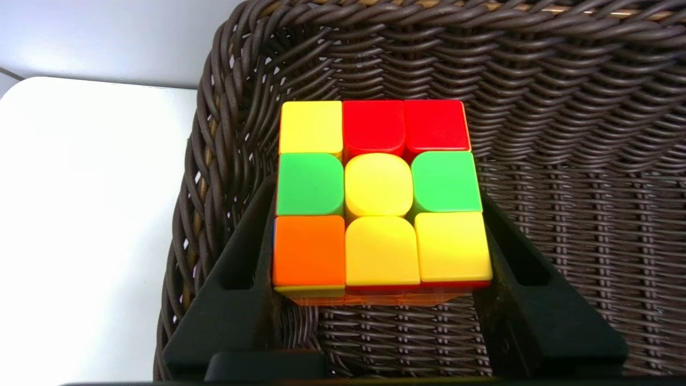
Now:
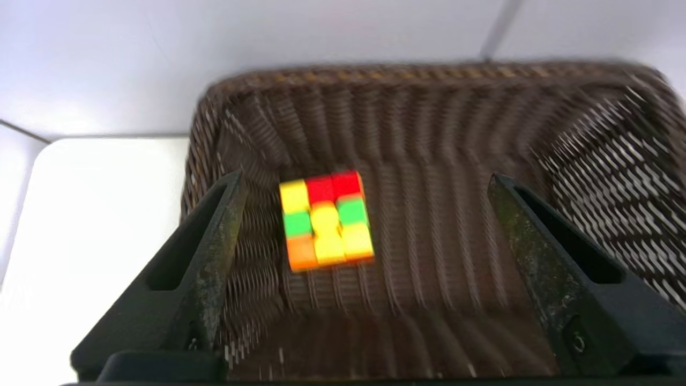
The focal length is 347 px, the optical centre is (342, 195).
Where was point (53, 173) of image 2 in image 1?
[21, 122]
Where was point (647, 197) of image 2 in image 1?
out of view
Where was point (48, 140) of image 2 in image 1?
[19, 76]
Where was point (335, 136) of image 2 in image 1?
hidden
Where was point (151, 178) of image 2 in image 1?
[148, 142]
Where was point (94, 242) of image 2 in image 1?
[67, 223]
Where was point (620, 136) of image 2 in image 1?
out of view
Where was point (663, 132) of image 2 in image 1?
out of view
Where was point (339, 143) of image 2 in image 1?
hidden
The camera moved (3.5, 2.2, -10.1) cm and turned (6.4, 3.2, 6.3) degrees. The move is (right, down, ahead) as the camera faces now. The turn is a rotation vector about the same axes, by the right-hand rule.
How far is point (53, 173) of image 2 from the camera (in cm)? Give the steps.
Match in image 1: (21, 122)
Lens distortion: small
Corrected for the turn = (21, 122) rotated by (-6.4, -3.2, -6.3) degrees = (-17, 197)
Shift in x = -17 - 53 = -70 px
Pixels from centre = -17 - 342 = -359 px
Depth = (focal length * move right - pixels from centre * move ahead) / shift = (347 * 3.5 - (-359) * (-10.1)) / (-70) = (1214.5 - 3625.9) / (-70) = -2411.4 / (-70) = 34.4 cm
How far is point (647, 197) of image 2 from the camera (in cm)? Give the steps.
Match in image 1: out of view, so can't triangulate
Depth by eye ≈ 21.3 cm
